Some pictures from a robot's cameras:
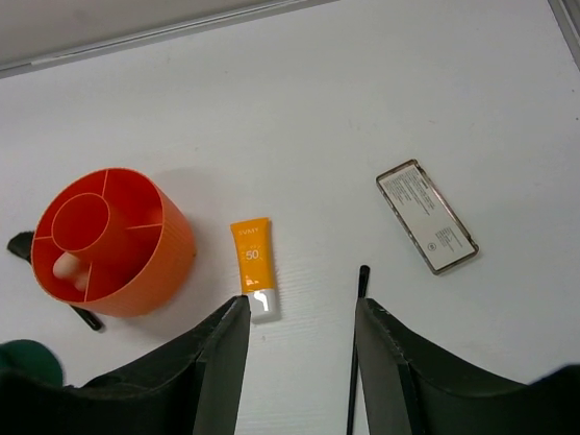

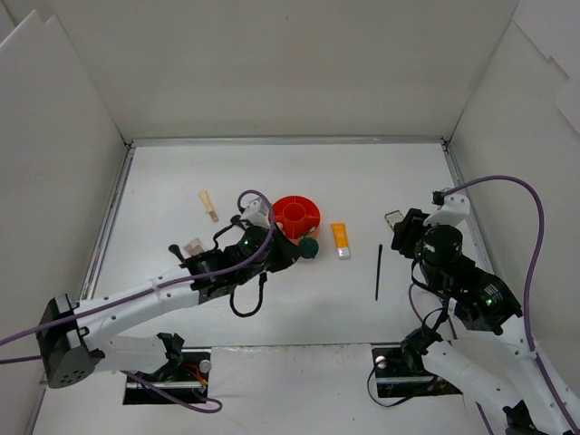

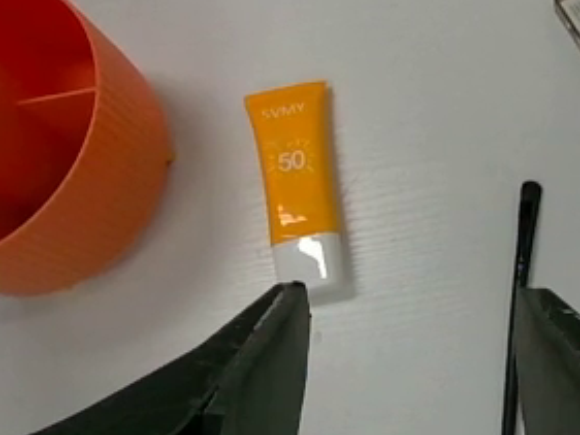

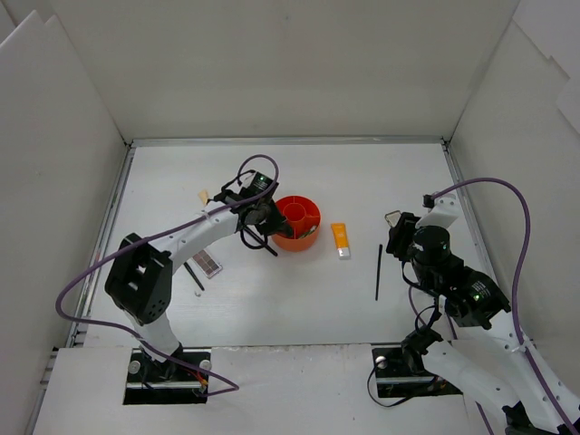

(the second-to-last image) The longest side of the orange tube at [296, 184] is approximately 12 cm.
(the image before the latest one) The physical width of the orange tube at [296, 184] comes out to 4 cm.
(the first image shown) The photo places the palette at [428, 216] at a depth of 44 cm.
